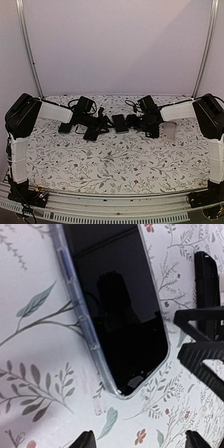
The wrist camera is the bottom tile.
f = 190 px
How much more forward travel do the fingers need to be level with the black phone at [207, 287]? Around 19.6 centimetres
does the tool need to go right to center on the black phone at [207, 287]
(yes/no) Yes
